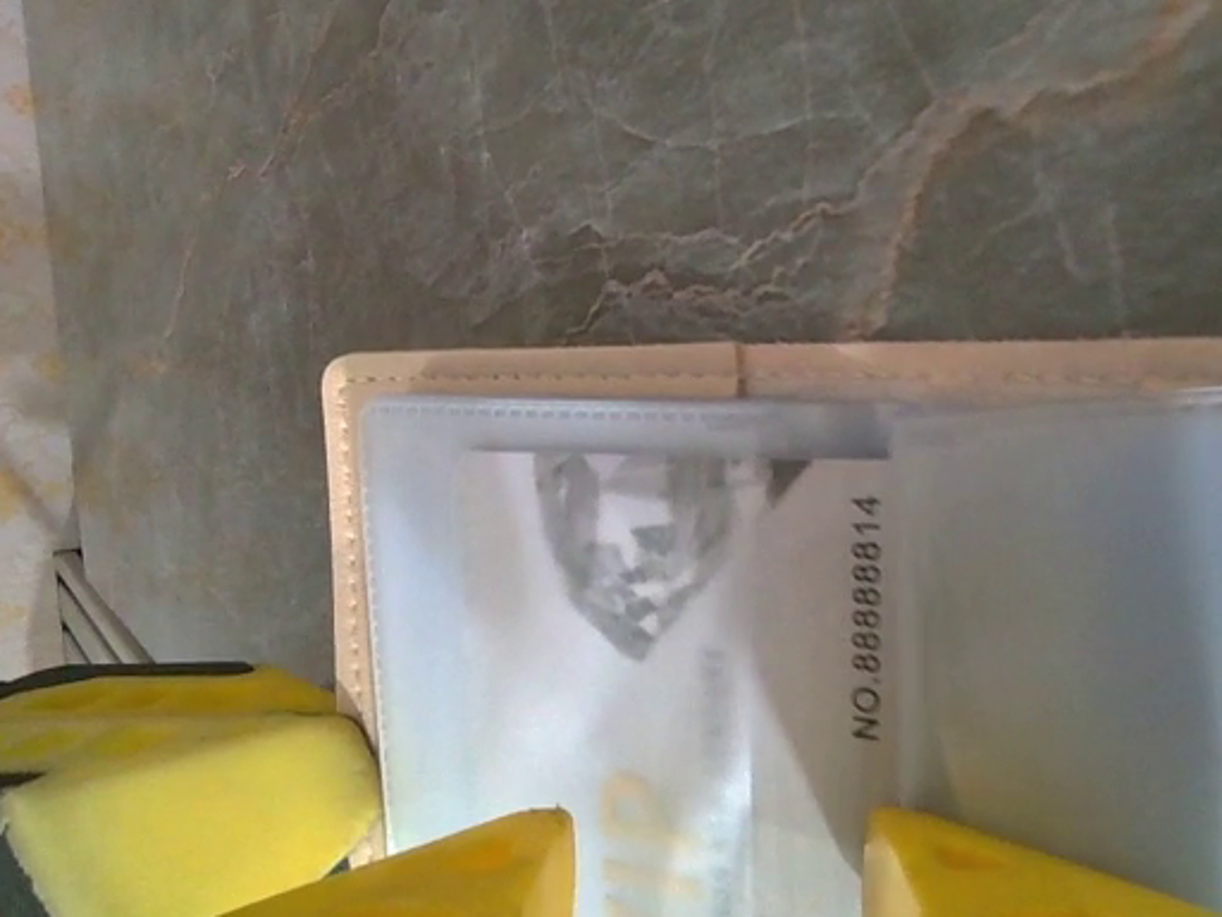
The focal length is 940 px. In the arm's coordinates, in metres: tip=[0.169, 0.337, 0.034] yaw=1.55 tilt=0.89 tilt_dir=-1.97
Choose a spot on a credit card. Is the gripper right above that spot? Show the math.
Credit card: pixel (667, 631)
Going straight down, the gripper lands at: (770, 833)
Gap right in the image ≈ -0.011 m
Gap up in the image ≈ 0.021 m
Image right, in the arm's axes = (cos(yaw), sin(yaw)) = (cos(1.55), sin(1.55)) = (0.021, 1.000)
Image up, in the arm's axes = (-sin(yaw), cos(yaw)) = (-1.000, 0.021)
Move = gap right × image right + gap up × image up = -0.011 × (0.021, 1.000) + 0.021 × (-1.000, 0.021) = (-0.021, -0.011) m
New position = tip + move = (0.169, 0.337) + (-0.021, -0.011) = (0.148, 0.326) m
Length of the move = √((-0.021)² + (-0.011)²) = 0.024 m
Lined up (within 0.02 m)? 0.024 ≥ 0.02, so no
